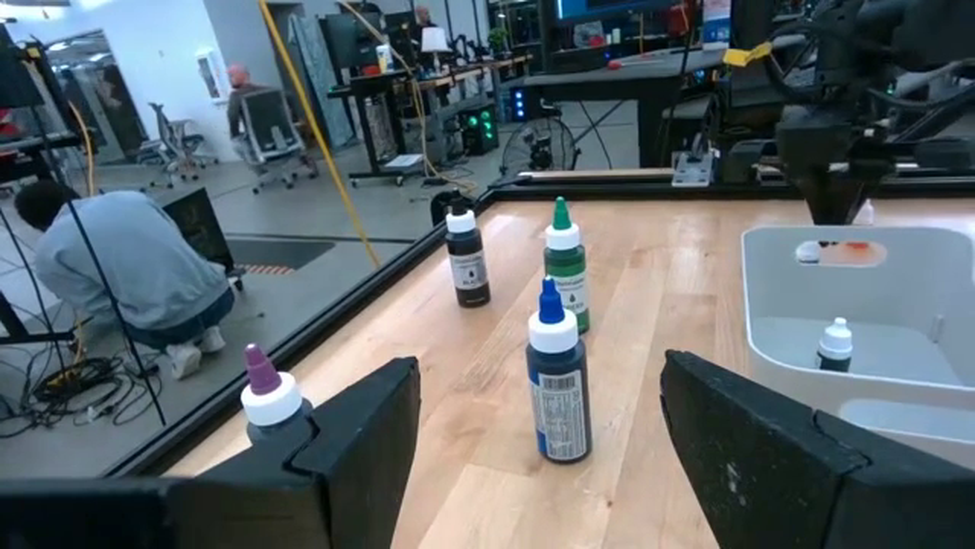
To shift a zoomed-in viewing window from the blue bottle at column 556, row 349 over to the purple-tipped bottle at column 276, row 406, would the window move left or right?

Left.

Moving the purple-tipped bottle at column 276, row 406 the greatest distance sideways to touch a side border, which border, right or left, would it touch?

Right.

